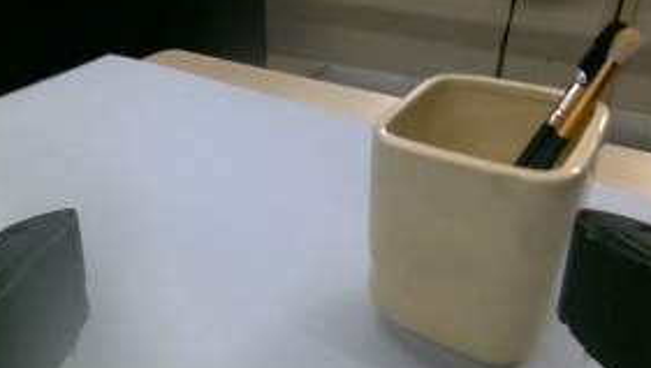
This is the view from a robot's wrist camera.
[request] camera to the cup located at (476, 223) distance pls
Reply in plain English.
[reply] Close to 20 cm.
[request] I'm trying to tell which is farther from the camera, the point at (638, 28) or the point at (158, 253). Reply in plain English.
[reply] It would be the point at (638, 28).
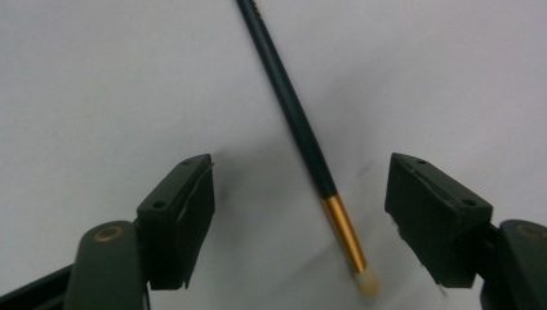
[request] camera to the thin dark paintbrush located at (303, 132) distance pls
Reply in plain English.
[reply] Close to 11 cm.
[request] I'm trying to tell which is farther from the camera, the point at (401, 165) or the point at (219, 277). Reply in plain English.
[reply] It would be the point at (219, 277).
